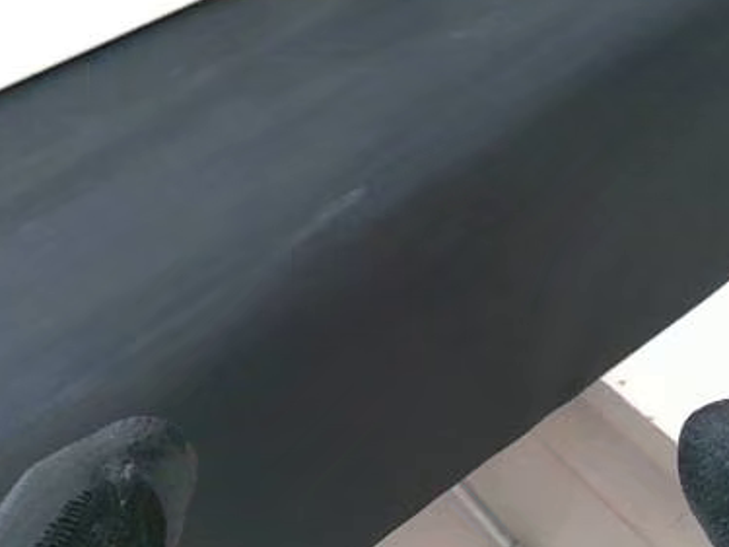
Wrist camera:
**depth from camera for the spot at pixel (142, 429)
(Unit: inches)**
3.6

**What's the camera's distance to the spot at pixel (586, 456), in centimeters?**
91.4

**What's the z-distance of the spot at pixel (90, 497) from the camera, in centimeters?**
7.6

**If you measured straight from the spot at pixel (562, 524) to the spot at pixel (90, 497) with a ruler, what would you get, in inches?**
34.2

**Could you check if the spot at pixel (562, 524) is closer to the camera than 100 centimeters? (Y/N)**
Y

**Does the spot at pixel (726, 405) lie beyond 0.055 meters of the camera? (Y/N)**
Y

